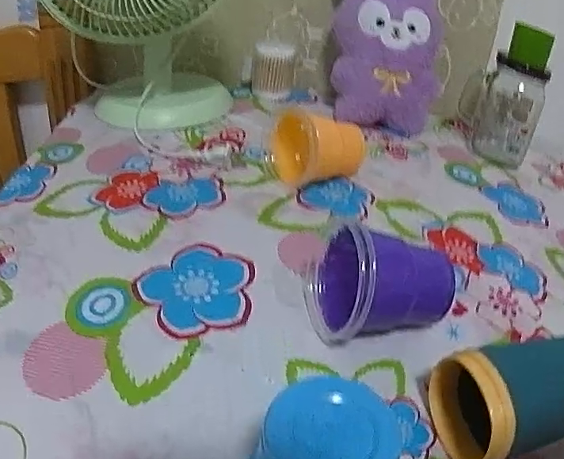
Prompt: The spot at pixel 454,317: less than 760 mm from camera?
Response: yes

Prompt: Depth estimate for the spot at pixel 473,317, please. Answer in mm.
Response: Depth: 344 mm.

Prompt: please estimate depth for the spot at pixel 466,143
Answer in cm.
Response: 63.1 cm or so.

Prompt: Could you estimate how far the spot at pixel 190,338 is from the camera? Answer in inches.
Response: Estimated at 11.8 in.

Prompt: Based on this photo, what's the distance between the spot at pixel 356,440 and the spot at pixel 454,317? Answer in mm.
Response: Just about 206 mm.

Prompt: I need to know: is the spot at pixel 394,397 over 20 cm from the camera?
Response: yes

